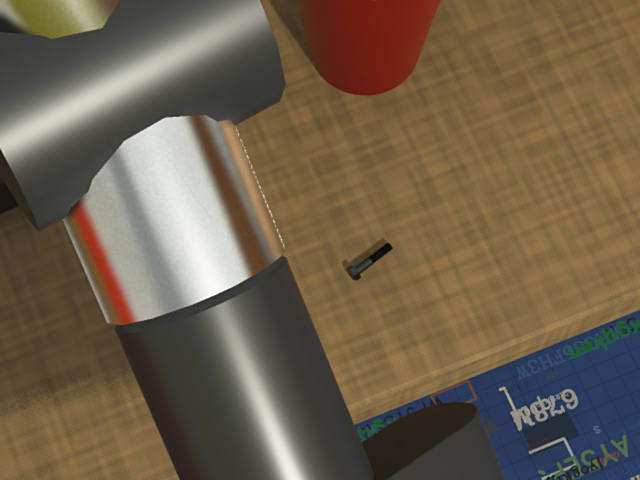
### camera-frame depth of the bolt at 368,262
682 mm.

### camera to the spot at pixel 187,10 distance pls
396 mm.

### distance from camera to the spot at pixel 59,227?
692 mm.

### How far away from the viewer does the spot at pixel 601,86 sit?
721 mm.

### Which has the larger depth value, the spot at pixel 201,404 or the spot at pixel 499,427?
The spot at pixel 499,427.

